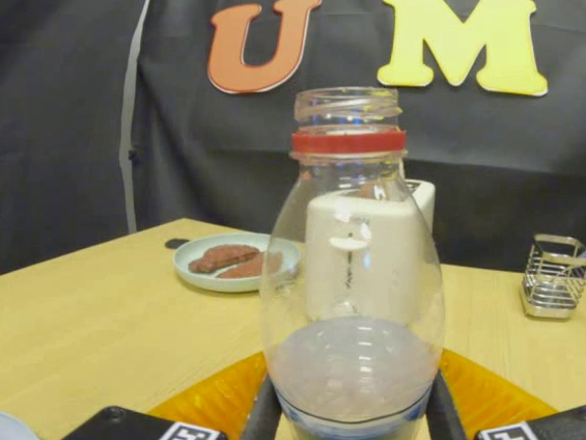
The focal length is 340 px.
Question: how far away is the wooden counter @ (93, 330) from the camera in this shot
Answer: 380 millimetres

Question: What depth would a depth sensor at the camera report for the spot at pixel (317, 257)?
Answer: 93 millimetres

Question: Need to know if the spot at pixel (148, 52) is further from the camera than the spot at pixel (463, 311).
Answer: Yes

